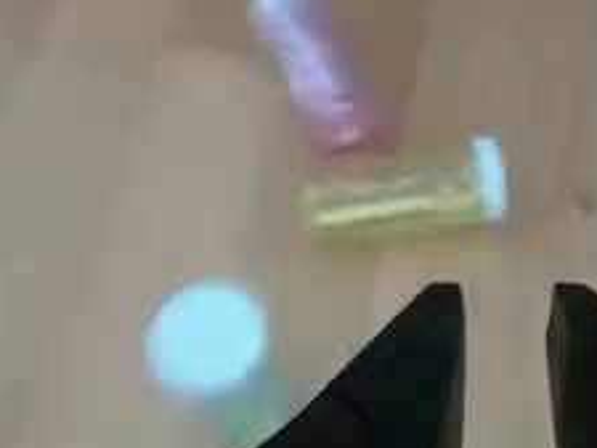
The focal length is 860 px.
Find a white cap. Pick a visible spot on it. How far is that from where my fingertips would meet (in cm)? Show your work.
Where the fingertips would meet: at (504, 336), depth: about 11.0 cm
White cap: at (208, 337), depth: about 19.4 cm
Ahead = object depth - fingertip depth = 19.4 - 11.0 = 8.4 cm
Right of the fingertips: about -5.9 cm
Down from the fingertips: about 1.5 cm
Total distance = sqrt(ahead^2 + right^2 + down^2) = sqrt(8.4^2 + (-5.9)^2 + 1.5^2) = 10.4 cm
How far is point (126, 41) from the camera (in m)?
0.322
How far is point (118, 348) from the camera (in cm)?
25.7
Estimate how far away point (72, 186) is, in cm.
28.7
